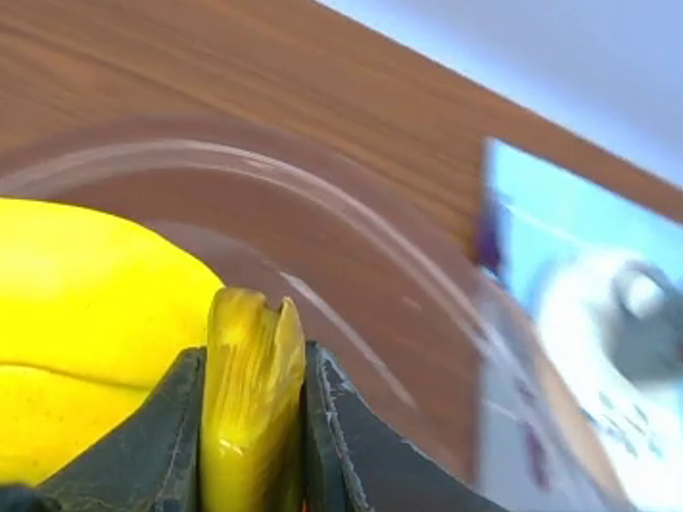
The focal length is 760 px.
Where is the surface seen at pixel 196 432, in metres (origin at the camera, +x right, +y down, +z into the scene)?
(-0.020, 0.024, 0.102)

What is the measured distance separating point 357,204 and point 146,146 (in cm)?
13.3

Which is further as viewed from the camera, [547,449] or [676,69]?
[676,69]

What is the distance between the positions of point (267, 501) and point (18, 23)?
0.444 m

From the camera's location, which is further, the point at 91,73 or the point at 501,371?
the point at 501,371

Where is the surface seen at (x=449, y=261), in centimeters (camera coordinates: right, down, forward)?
(7.7, 0.4, 55.6)

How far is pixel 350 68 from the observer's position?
589mm

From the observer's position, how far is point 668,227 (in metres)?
0.701

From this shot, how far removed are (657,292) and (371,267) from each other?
20.8 centimetres

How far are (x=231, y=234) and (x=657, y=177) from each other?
1.467 ft

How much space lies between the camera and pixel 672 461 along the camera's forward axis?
58.8 centimetres

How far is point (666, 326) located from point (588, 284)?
80mm

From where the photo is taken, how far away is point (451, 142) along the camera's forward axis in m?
0.614

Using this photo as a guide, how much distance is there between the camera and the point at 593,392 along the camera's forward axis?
575mm

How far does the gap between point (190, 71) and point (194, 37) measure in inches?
1.19

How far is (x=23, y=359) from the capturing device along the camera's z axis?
0.593ft

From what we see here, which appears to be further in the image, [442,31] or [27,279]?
[442,31]

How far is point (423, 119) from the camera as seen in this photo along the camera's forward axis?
23.91 inches

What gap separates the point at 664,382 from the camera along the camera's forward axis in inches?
22.71

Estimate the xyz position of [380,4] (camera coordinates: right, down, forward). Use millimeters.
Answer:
(30, -200, 610)

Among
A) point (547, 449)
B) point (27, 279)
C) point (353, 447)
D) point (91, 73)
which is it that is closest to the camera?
point (353, 447)

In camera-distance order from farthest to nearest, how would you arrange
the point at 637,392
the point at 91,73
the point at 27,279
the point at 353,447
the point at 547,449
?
the point at 637,392, the point at 547,449, the point at 91,73, the point at 27,279, the point at 353,447

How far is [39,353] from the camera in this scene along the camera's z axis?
18.2cm
